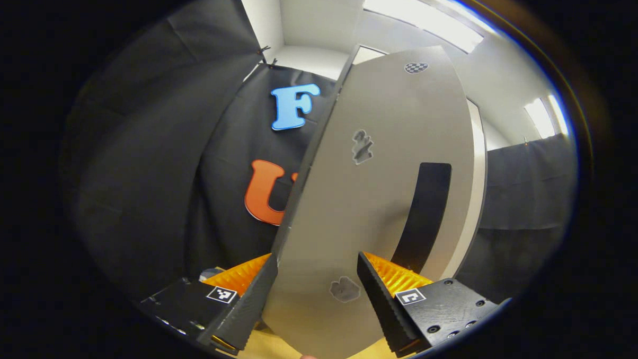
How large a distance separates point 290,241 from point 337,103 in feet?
0.981

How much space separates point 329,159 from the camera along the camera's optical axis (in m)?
0.261

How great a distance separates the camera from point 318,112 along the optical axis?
896 millimetres

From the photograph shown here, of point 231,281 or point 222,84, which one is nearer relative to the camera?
point 231,281

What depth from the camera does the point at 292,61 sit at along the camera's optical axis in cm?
94.7

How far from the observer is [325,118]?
0.300 m

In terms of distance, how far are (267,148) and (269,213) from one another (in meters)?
0.361

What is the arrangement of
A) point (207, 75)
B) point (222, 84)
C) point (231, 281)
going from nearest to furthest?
point (231, 281) → point (207, 75) → point (222, 84)

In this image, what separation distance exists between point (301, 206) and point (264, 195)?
0.563 m

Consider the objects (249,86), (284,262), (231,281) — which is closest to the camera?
(231,281)

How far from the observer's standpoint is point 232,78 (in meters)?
0.643

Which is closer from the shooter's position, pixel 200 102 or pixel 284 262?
pixel 284 262

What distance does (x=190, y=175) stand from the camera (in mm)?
577

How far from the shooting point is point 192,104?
474 mm

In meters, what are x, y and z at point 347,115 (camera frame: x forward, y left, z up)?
(0.269, -0.048, 0.125)

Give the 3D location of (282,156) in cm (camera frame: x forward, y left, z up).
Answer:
(83.4, 18.6, 13.4)

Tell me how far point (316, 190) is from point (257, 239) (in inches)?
24.77

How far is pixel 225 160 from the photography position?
70.8 cm

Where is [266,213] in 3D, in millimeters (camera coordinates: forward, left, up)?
(765, 249, -185)

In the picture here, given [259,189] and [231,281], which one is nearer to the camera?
[231,281]

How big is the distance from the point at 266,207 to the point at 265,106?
613mm

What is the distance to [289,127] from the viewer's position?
0.848 metres

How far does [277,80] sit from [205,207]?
3.000 ft
